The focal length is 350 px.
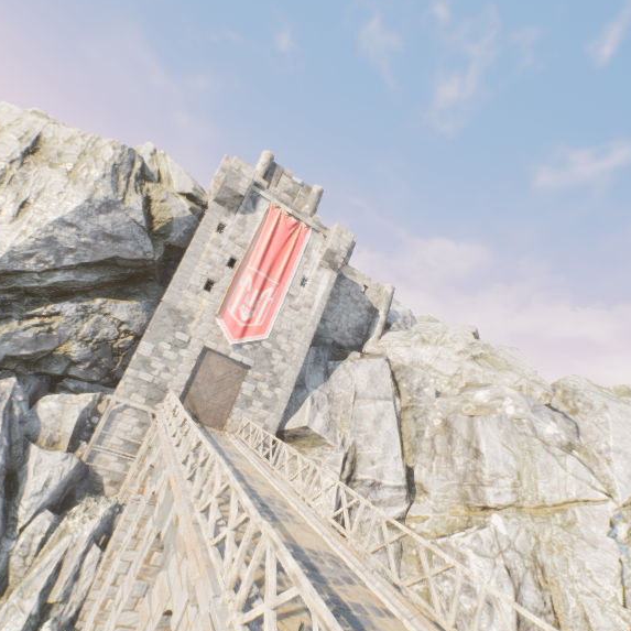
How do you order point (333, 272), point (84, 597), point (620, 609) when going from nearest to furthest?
point (84, 597) → point (620, 609) → point (333, 272)

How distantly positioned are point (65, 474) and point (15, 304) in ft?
26.6

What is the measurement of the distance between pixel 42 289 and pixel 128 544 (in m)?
12.2

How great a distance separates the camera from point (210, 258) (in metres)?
20.0

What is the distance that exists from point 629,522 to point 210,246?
980 inches

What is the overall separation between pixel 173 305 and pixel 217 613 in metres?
16.5

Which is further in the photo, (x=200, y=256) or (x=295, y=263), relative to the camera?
(x=295, y=263)

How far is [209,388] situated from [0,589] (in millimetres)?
10997

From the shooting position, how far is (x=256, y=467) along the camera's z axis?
546 inches

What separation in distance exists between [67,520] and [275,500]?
1100cm

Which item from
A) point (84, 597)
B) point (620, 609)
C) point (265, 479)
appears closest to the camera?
point (265, 479)

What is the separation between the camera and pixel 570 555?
53.6 ft

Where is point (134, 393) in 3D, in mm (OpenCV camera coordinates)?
(-9286, 4016, 17730)

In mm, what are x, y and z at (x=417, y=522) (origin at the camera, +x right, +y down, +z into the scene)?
(5684, 11556, 19643)

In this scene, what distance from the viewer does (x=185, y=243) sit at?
21.7 m

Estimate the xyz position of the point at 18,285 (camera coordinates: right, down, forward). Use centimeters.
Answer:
(-1370, -137, 1583)

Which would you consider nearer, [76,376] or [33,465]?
[33,465]

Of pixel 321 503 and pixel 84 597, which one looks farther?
pixel 321 503

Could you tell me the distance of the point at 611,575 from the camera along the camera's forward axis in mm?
15421

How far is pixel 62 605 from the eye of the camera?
510 inches

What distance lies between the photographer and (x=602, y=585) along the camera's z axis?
50.2ft

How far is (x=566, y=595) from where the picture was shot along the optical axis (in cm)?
1549

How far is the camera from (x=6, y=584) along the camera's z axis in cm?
1292
